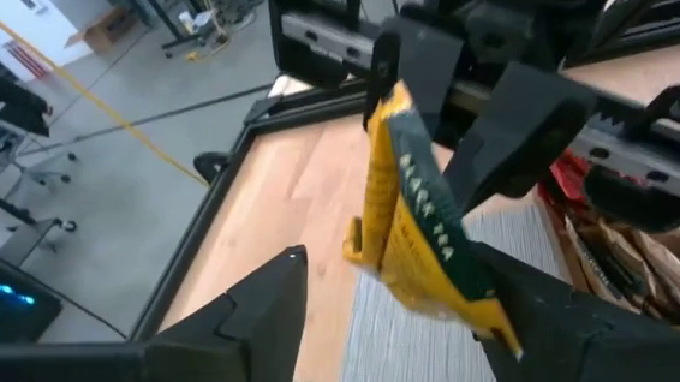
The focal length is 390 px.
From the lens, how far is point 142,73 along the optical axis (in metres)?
4.429

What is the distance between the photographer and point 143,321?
0.458m

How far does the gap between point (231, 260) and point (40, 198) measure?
143.95 inches

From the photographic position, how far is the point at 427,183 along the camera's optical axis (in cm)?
8.1

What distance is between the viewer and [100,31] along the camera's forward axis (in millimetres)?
5600

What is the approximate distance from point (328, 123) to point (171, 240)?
5.841 feet

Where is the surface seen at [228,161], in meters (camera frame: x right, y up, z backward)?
(-0.172, 0.046, -0.606)

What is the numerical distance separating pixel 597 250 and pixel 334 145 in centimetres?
37.2

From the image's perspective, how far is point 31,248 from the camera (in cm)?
246.7

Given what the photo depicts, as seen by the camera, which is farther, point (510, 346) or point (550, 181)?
point (550, 181)

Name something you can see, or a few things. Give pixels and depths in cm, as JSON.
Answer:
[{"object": "sachet", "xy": [421, 225], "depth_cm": 8.2}]

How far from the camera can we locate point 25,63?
5782 millimetres

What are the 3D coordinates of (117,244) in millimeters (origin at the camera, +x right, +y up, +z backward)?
(-1319, -316, -2313)

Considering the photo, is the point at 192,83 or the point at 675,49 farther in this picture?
the point at 192,83

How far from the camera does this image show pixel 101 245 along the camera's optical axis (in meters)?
2.381

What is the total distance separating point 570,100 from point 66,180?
13.012 feet

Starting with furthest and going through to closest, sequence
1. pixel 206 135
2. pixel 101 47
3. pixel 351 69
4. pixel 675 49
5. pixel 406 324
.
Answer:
pixel 101 47
pixel 206 135
pixel 675 49
pixel 406 324
pixel 351 69

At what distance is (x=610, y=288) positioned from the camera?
0.218m
